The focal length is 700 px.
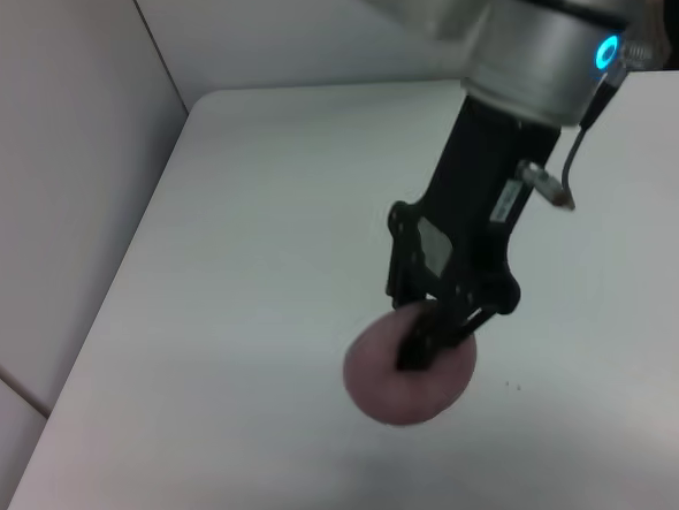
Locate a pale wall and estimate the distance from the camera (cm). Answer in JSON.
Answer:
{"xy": [68, 158], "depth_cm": 63.3}

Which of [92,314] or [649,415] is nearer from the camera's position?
[649,415]

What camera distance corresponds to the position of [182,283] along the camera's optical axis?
629 millimetres

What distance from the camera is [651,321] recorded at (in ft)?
1.726

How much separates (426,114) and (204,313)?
0.301 m

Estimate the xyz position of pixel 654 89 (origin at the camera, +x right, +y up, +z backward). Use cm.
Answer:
(29.2, 15.4, -66.7)

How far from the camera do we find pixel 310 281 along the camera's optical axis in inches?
23.98

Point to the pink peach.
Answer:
(407,377)

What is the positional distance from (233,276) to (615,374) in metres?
0.321

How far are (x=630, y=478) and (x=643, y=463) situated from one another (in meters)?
0.014

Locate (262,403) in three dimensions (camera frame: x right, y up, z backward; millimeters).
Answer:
(-59, -115, -542)

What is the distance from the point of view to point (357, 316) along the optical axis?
58.1cm

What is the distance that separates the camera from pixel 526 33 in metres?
0.283

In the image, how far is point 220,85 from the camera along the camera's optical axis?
2.747 ft

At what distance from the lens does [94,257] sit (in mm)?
672

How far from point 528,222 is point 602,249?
2.46 inches

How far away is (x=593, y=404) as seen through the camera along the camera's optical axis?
1.624 ft
